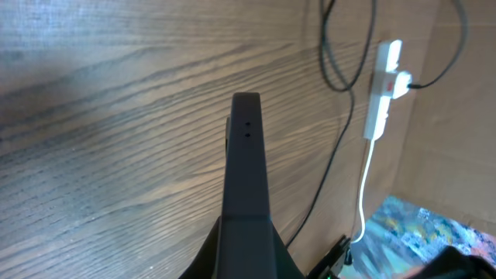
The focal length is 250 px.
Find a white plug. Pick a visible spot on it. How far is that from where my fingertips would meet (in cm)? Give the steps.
Where the fingertips would meet: at (246, 229), depth ≈ 9.5 cm
White plug: at (391, 81), depth ≈ 48.2 cm
Ahead = object depth − fingertip depth = 48.2 − 9.5 = 38.7 cm
Right of the fingertips ≈ 27.7 cm
Down from the fingertips ≈ -14.6 cm
Straight-line distance = √(ahead² + right² + down²) = √(38.7² + 27.7² + (-14.6)²) = 49.8 cm
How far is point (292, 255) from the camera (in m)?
0.47
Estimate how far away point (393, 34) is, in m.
0.53
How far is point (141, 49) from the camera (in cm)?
18.6
